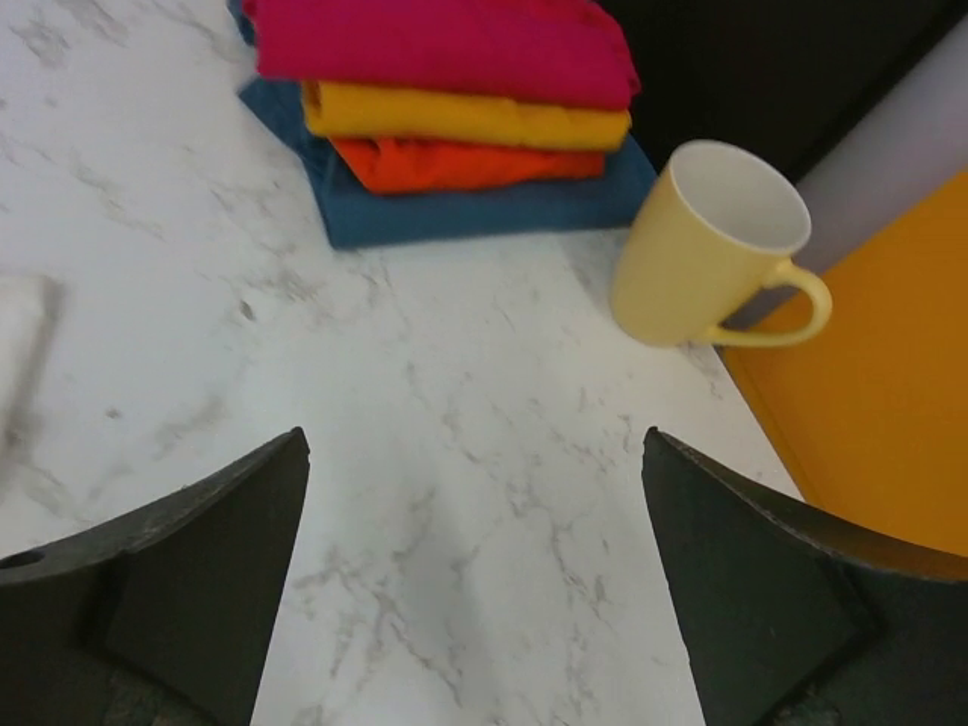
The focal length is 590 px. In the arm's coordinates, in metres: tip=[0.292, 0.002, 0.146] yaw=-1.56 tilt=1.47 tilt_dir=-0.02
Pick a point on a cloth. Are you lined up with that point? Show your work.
Cloth: pixel (542, 52)
Where the gripper would land if lowered vertically: (404, 584)
Error right in the picture ≈ 0.050 m
Error up in the picture ≈ 0.274 m
Picture right, in the arm's axes = (cos(yaw), sin(yaw)) = (cos(-1.56), sin(-1.56)) = (0.011, -1.000)
Picture up, in the arm's axes = (-sin(yaw), cos(yaw)) = (1.000, 0.011)
Move = error right * picture right + error up * picture up = 0.050 * (0.011, -1.000) + 0.274 * (1.000, 0.011) = (0.275, -0.047) m
New position = tip + move = (0.292, 0.002) + (0.275, -0.047) = (0.567, -0.045) m
Length of the move = sqrt(0.275^2 + (-0.047)^2) = 0.279 m
Lined up (within 0.02 m)? 0.279 >= 0.02, so no
